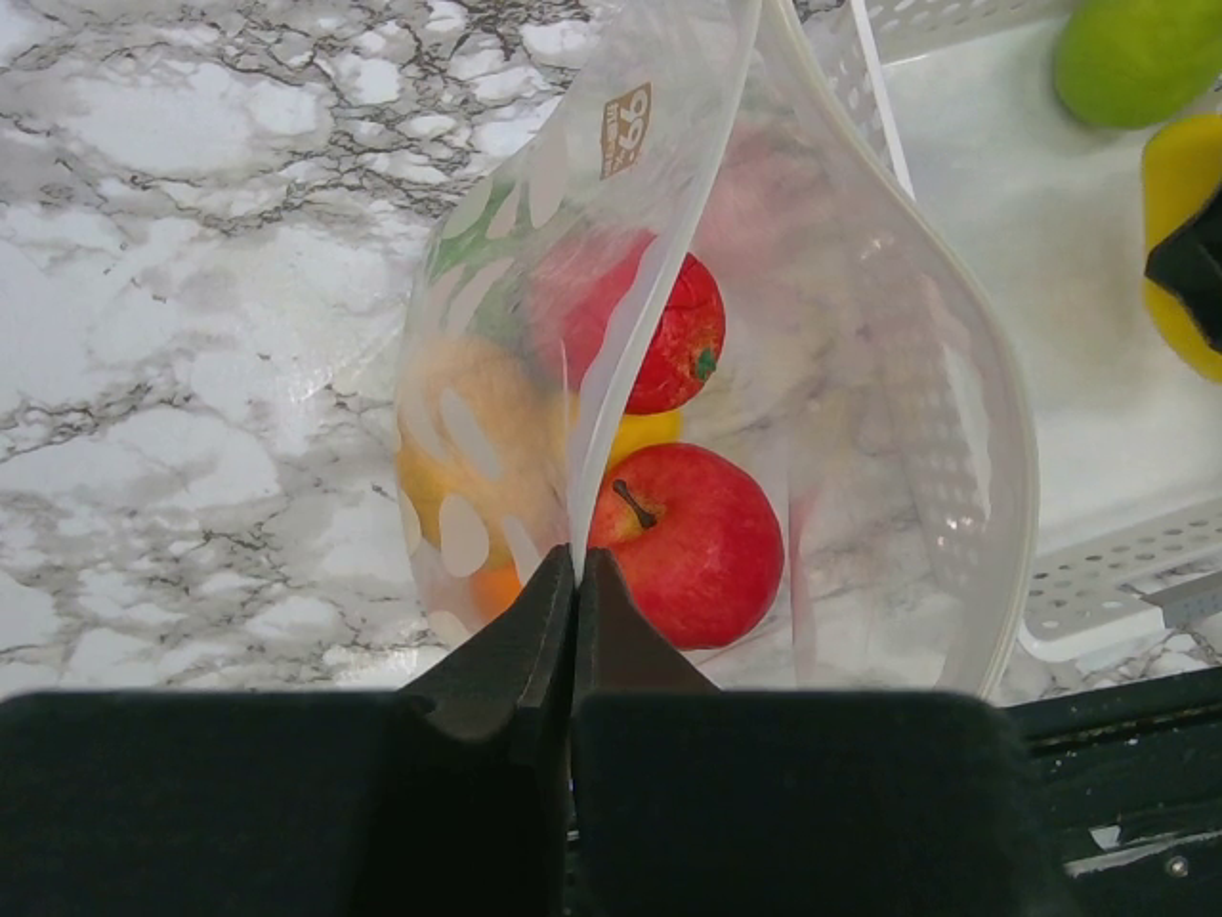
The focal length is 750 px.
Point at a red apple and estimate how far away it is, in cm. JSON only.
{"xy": [692, 541], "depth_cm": 25.4}
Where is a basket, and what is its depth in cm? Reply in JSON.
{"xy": [1087, 583], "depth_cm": 34.9}
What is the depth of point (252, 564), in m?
0.36
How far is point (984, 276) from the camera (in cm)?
38.1
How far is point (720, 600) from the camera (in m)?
0.25
